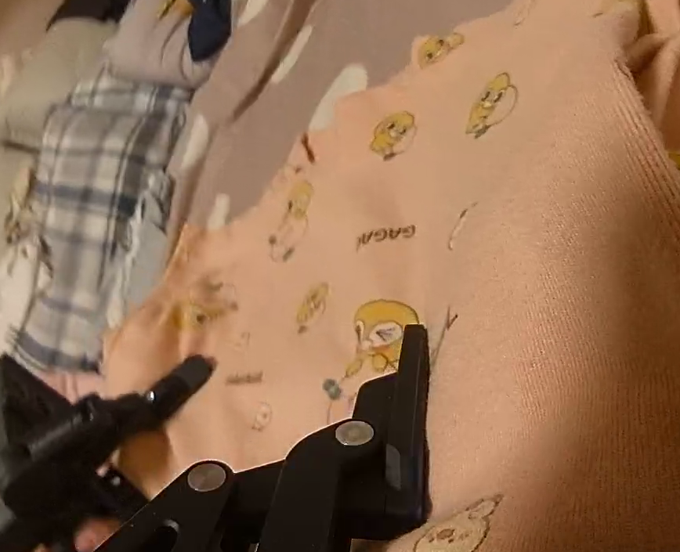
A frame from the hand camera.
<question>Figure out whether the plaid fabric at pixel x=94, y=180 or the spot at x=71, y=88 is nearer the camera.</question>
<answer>I'd say the plaid fabric at pixel x=94, y=180.</answer>
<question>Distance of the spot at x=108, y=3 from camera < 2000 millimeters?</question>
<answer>Yes</answer>
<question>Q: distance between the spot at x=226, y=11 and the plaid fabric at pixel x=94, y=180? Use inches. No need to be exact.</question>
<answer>I'd say 14 inches.</answer>
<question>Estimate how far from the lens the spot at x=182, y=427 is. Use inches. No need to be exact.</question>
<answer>Around 9 inches.</answer>
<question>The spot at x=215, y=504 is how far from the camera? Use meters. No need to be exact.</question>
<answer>Roughly 0.07 meters.</answer>
